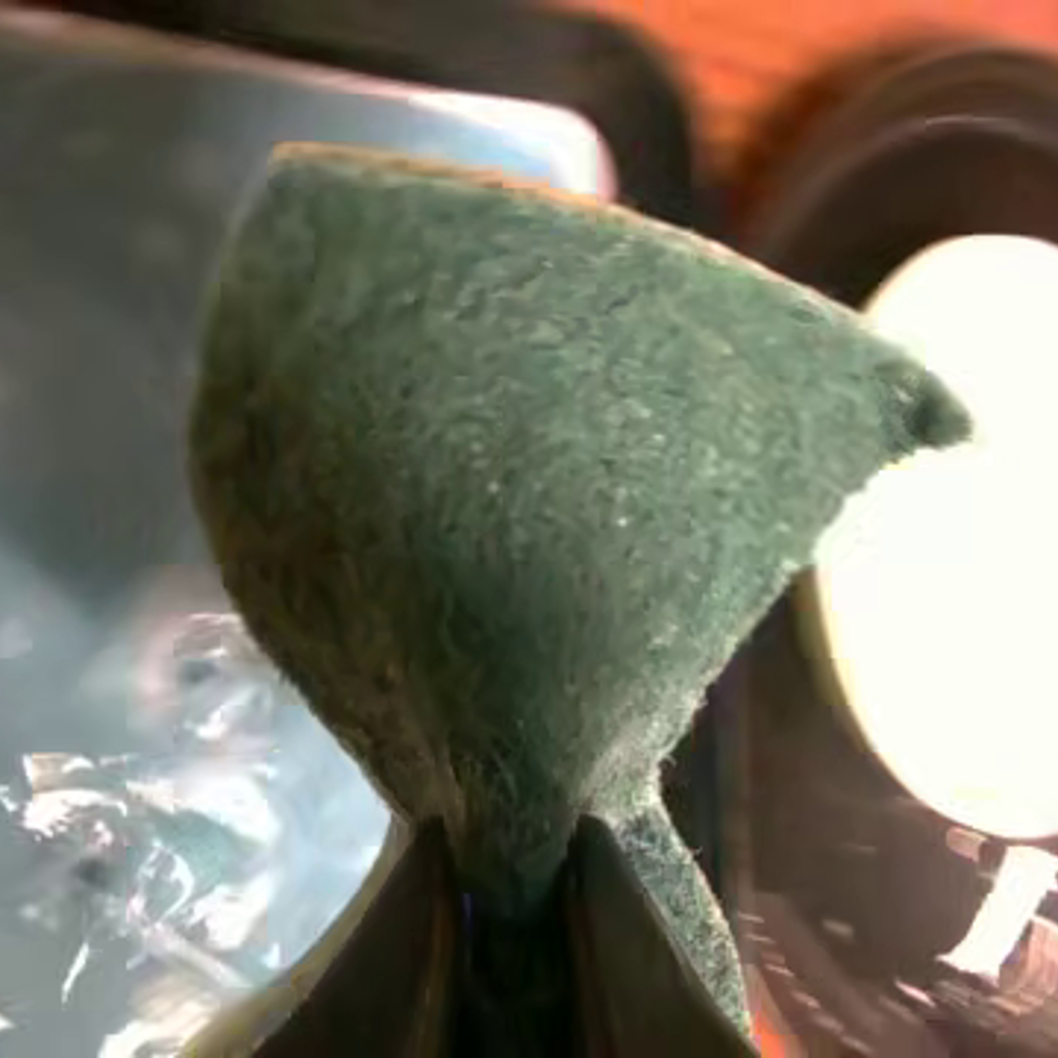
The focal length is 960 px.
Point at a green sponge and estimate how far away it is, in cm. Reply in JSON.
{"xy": [545, 427], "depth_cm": 8.4}
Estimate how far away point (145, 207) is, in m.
0.19
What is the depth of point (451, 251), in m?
0.09
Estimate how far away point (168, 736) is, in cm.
19.1
